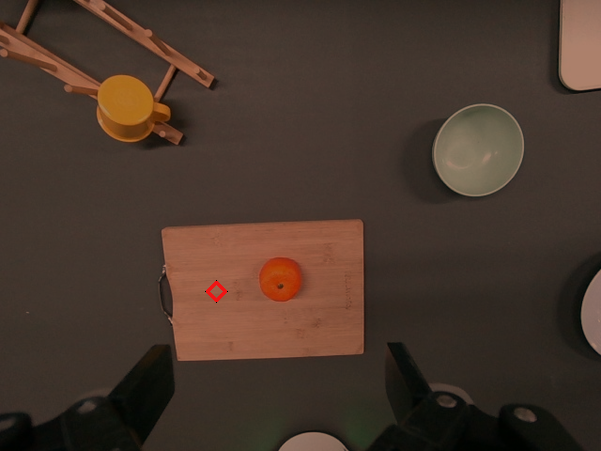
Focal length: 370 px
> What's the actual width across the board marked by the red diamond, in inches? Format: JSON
{"estimate_in": 12.8}
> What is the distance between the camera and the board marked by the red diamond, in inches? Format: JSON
{"estimate_in": 24.2}
